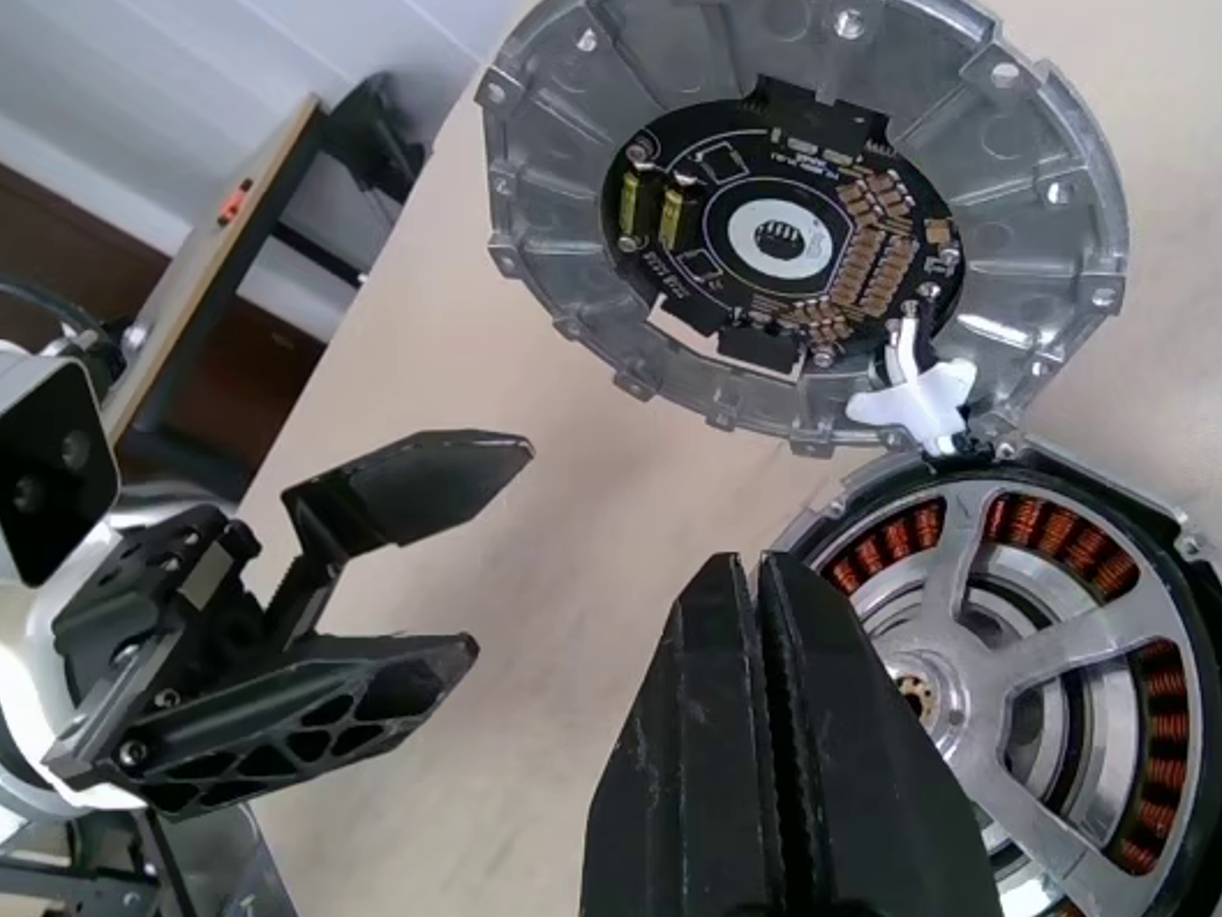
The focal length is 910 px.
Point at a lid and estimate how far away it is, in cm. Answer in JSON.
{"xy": [788, 185], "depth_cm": 12.7}
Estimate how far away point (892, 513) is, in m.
0.16
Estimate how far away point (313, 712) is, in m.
0.17
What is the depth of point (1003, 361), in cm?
13.4
